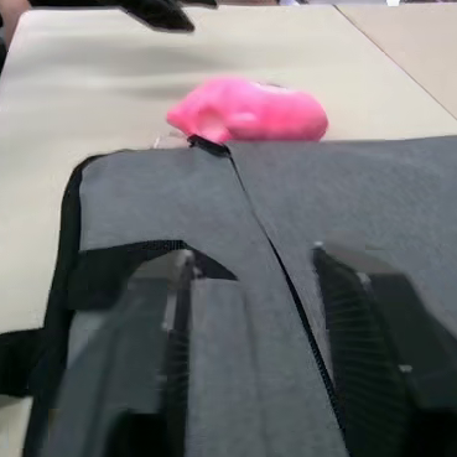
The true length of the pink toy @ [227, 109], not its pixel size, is 10.2 centimeters.
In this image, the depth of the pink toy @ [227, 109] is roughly 31.5 centimeters.
